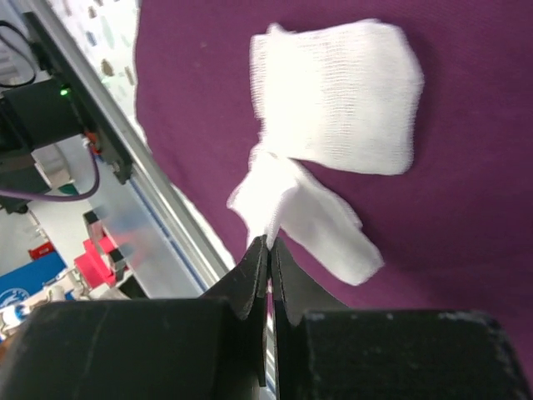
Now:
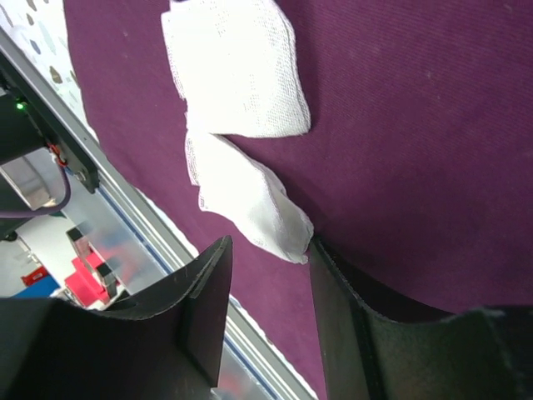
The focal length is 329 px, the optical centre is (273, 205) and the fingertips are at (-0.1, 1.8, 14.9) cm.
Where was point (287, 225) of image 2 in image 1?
[352, 255]
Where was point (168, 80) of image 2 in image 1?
[243, 96]
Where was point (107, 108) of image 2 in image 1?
[163, 110]
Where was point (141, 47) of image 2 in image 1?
[218, 59]
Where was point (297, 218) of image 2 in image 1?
[366, 252]
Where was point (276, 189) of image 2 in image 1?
[349, 222]
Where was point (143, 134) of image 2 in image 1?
[198, 140]
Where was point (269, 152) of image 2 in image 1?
[347, 184]
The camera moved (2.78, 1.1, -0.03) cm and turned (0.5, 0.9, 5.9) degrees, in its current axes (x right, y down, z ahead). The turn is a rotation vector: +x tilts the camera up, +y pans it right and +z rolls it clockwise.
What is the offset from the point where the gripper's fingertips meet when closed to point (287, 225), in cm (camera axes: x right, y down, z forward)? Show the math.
Same point in image 1: (352, 255)
Lens distortion: small
Corrected for the turn = (352, 255) rotated by (-0.5, -0.9, -5.9) degrees = (352, 250)
Parallax in x = 352 - 287 = 65 px
Pixels from centre = 352 - 273 = 79 px
Depth = (focal length · move right - pixels from centre · move ahead) / parallax = (329 · 2.78 - 79 · (-0.03)) / 65 = (914.62 - (-2.37)) / 65 = 916.99 / 65 = 14.1 cm
Right of the camera = (x - centre x) · depth / focal length = (287 - 273) · 14.1 / 329 = 0.6 cm
Down from the camera = (y - centre y) · depth / focal length = (225 - 205) · 14.1 / 329 = 0.9 cm
From the fingertips = (right, down, depth) - fingertips = (0.6, 0.9, 14.1) - (-0.1, 1.8, 14.9) = (0.7, -0.9, -0.8) cm
Would the fingertips close on that exact spot? maybe
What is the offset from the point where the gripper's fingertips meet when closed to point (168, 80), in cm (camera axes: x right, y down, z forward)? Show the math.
Same point in image 1: (243, 96)
Lens distortion: small
Corrected for the turn = (243, 96) rotated by (-0.5, -0.9, -5.9) degrees = (227, 103)
Parallax in x = 227 - 168 = 59 px
Pixels from centre = 227 - 273 = -46 px
Depth = (focal length · move right - pixels from centre · move ahead) / parallax = (329 · 2.78 - (-46) · (-0.03)) / 59 = (914.62 - 1.38) / 59 = 913.24 / 59 = 15.5 cm
Right of the camera = (x - centre x) · depth / focal length = (168 - 273) · 15.5 / 329 = -4.9 cm
Down from the camera = (y - centre y) · depth / focal length = (80 - 205) · 15.5 / 329 = -5.9 cm
From the fingertips = (right, down, depth) - fingertips = (-4.9, -5.9, 15.5) - (-0.1, 1.8, 14.9) = (-4.8, -7.7, 0.6) cm
Would the fingertips close on that exact spot? no
